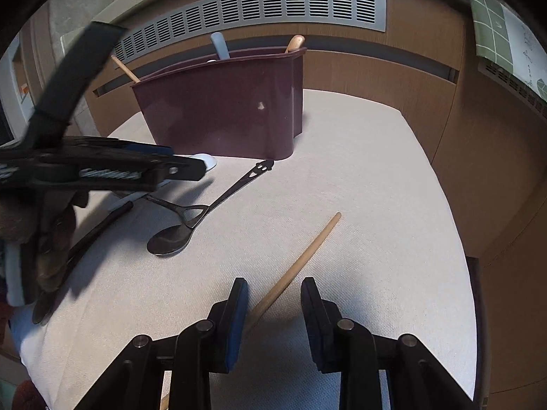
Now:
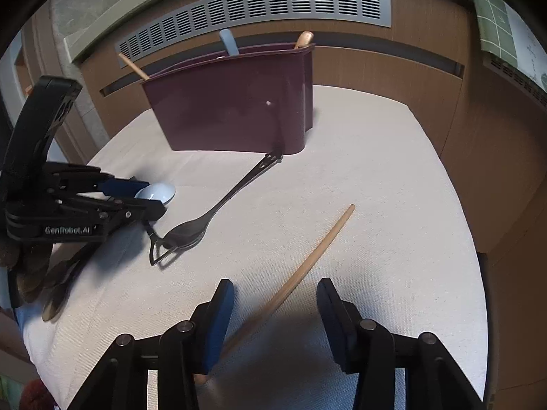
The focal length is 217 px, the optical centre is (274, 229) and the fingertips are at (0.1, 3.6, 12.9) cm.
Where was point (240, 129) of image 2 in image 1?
[228, 134]
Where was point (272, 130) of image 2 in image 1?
[262, 135]
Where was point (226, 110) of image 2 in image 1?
[215, 114]
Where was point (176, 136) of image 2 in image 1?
[165, 139]
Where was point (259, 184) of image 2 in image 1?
[246, 191]
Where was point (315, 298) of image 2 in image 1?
[300, 301]
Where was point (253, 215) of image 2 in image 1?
[239, 223]
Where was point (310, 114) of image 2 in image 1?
[300, 119]
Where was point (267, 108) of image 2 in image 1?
[257, 113]
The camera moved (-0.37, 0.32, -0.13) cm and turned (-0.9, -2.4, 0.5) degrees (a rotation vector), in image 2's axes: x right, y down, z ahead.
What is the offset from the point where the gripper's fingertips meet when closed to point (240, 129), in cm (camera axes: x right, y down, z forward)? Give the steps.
Match in image 1: (228, 134)
Lens distortion: small
Without the rotation = (228, 134) rotated by (0.9, 2.4, -0.5) degrees = (236, 131)
Parallax in x = 236 - 240 = -4 px, too small to triangulate
Depth ≈ 19.5 cm
Right of the camera ≈ -3.4 cm
Down from the camera ≈ -9.8 cm
Offset = (right, down, depth) - fingertips = (-3.4, -9.8, 19.5) - (0.1, 3.6, 12.9) = (-3.5, -13.4, 6.6) cm
Would the fingertips close on that exact spot? no
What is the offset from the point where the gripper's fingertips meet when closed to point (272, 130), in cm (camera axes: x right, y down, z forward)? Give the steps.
Match in image 1: (262, 135)
Lens distortion: small
Without the rotation = (262, 135) rotated by (0.9, 2.4, -0.5) degrees = (270, 131)
Parallax in x = 270 - 272 = -2 px, too small to triangulate
Depth ≈ 18.7 cm
Right of the camera ≈ -0.1 cm
Down from the camera ≈ -9.2 cm
Offset = (right, down, depth) - fingertips = (-0.1, -9.2, 18.7) - (0.1, 3.6, 12.9) = (-0.2, -12.8, 5.8) cm
Would the fingertips close on that exact spot? no
